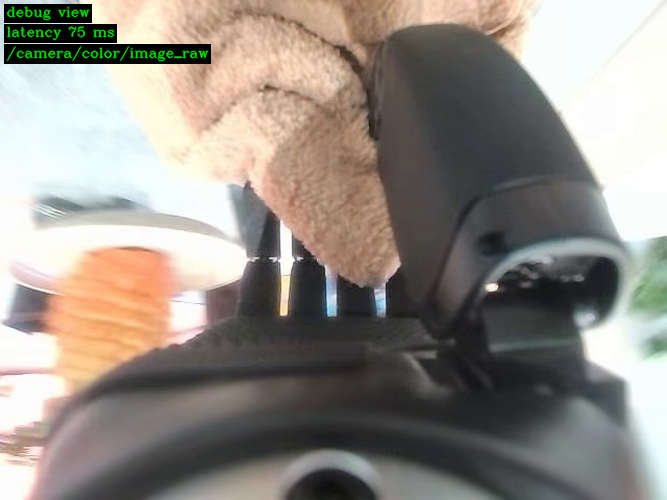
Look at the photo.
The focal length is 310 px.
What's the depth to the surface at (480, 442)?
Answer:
1.6 inches
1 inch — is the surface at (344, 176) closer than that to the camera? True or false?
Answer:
false
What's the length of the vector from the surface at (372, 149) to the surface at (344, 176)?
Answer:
0.4 inches
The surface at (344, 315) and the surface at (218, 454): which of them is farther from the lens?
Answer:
the surface at (344, 315)
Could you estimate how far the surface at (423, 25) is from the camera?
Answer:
2.7 inches
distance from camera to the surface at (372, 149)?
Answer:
3.1 inches
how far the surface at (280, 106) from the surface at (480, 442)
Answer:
2.9 inches
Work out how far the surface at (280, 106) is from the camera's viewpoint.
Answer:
2.9 inches
